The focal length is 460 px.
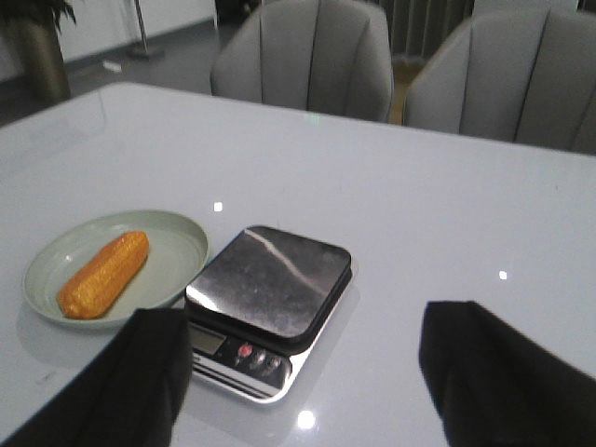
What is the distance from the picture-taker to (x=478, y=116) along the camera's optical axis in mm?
1088

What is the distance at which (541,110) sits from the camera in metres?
1.032

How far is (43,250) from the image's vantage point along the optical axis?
20.92 inches

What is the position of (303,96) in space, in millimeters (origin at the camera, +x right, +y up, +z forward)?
(22, 322, 1272)

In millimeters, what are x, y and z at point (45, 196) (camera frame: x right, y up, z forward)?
(-379, 25, 700)

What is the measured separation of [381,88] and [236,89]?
396mm

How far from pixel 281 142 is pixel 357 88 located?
0.382 meters

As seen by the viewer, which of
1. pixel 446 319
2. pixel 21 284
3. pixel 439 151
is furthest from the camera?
pixel 439 151

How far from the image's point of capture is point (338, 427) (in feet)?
1.216

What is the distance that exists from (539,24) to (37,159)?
106.1cm

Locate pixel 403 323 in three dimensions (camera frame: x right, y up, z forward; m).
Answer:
(0.109, -0.112, 0.464)

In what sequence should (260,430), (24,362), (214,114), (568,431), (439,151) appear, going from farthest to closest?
1. (214,114)
2. (439,151)
3. (24,362)
4. (260,430)
5. (568,431)

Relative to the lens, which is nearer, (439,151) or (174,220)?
(174,220)

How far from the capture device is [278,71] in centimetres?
125.1

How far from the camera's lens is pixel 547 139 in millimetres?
1033

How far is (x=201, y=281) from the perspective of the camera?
1.523 ft

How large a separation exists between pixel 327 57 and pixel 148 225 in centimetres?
79.1

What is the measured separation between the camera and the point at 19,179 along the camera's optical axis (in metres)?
0.749

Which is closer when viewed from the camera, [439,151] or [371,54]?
[439,151]

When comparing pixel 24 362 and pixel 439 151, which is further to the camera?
pixel 439 151

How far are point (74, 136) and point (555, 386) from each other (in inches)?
37.62

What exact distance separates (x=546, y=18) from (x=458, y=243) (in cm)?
73.0

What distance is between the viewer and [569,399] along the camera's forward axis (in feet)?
0.244
